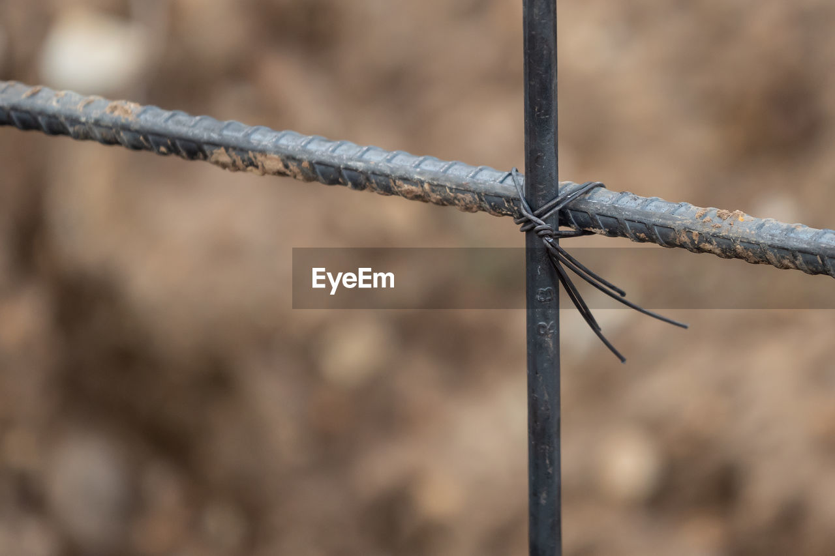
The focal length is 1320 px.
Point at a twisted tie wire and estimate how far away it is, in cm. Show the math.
Pixel: (570, 261)
Edges: (513, 168), (625, 360)
Size in pixels = sqrt((625 - 513)^2 + (360 - 168)^2) = 222 px
Real size: about 7.0 cm
Depth = focal length * real size / size in pixels = 1320 * 7.0 / 222 = 41.6 cm
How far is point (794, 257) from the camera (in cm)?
39.3
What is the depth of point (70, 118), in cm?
47.5
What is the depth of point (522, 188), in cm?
42.0
